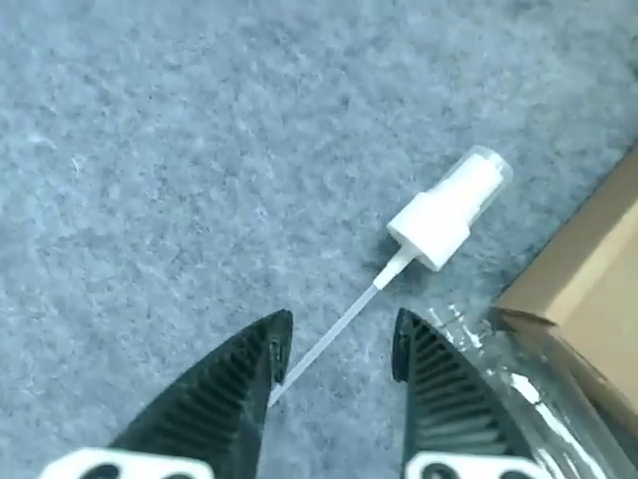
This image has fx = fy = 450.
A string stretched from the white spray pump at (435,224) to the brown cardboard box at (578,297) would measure 4.6 cm.
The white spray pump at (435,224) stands 2.0 cm high.
